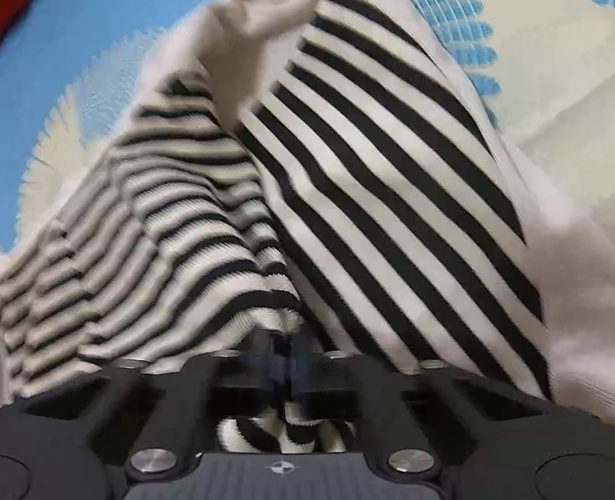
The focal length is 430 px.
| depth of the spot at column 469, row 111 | 189 mm. |
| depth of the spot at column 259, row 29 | 249 mm. |
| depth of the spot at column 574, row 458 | 52 mm. |
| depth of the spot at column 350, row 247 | 207 mm. |
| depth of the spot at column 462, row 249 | 184 mm. |
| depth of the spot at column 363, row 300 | 200 mm. |
